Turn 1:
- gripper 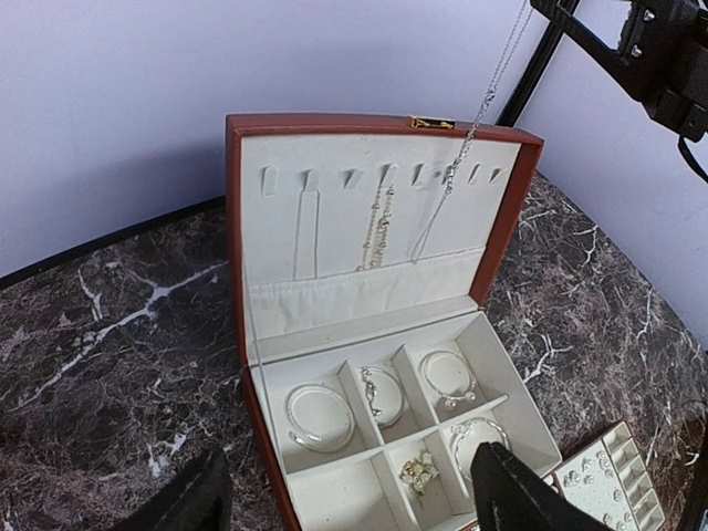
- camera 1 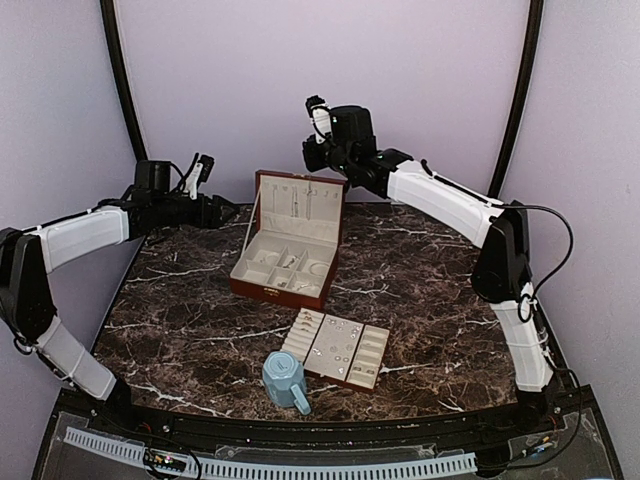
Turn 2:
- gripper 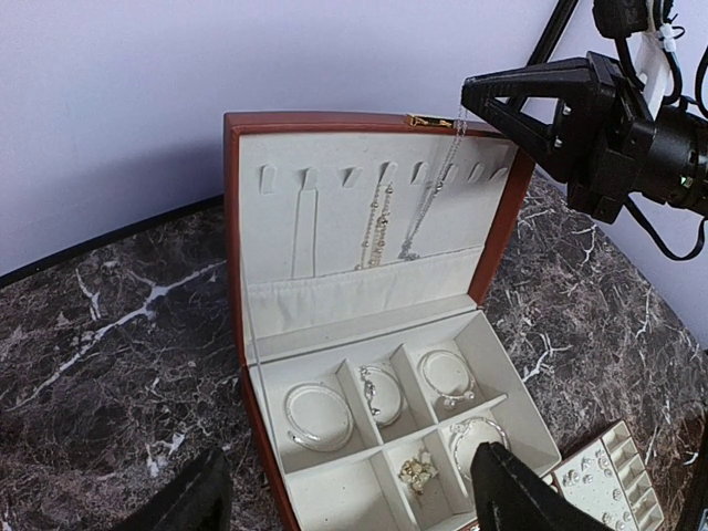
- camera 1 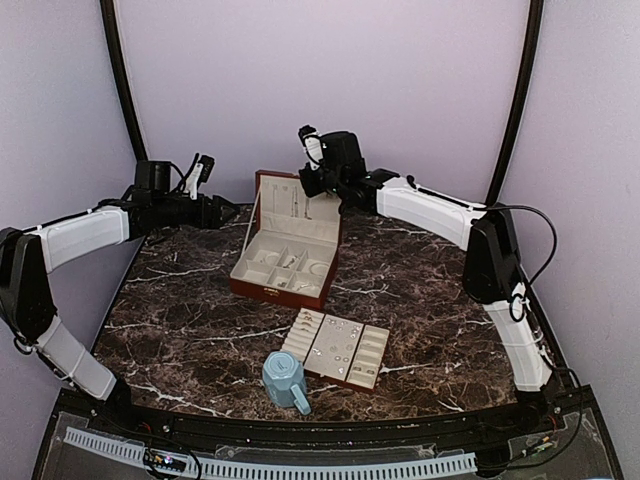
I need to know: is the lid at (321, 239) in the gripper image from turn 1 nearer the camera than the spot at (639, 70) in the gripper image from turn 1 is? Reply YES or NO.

NO

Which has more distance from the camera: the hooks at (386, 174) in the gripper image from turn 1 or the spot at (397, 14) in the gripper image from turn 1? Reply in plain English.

The spot at (397, 14) in the gripper image from turn 1, I'd say.

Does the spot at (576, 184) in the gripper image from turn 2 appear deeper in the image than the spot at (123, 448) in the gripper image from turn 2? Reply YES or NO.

NO

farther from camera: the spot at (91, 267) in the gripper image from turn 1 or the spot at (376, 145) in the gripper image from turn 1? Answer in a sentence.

That would be the spot at (91, 267) in the gripper image from turn 1.

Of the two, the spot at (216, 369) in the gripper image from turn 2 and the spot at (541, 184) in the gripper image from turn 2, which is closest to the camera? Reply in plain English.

Going with the spot at (216, 369) in the gripper image from turn 2.

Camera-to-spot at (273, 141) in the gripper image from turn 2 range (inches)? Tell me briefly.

Maybe 7.4 inches.

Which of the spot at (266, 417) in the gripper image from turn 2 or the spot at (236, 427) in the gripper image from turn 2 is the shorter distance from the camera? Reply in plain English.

The spot at (266, 417) in the gripper image from turn 2, I think.

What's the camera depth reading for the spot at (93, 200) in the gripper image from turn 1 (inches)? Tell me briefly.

I'd say 13.5 inches.

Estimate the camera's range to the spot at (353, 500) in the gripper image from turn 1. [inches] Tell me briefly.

Somewhere near 10.5 inches.

